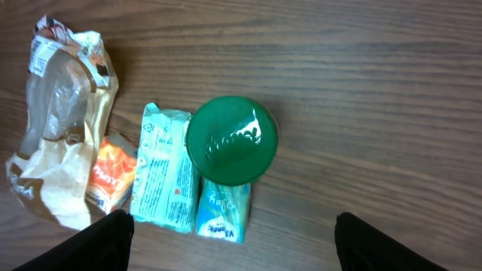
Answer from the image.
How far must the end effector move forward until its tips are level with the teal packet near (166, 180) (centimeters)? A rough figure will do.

13 cm.

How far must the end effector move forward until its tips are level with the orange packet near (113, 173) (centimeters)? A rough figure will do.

14 cm.

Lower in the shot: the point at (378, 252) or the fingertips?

The point at (378, 252).

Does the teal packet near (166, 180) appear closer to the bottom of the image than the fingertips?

No.

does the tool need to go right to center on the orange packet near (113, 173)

No.

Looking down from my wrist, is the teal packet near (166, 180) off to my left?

Yes.

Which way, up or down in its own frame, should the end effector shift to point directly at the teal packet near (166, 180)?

Down.

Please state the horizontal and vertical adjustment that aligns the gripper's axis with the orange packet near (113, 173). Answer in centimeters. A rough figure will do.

Left by 13 cm and down by 7 cm.

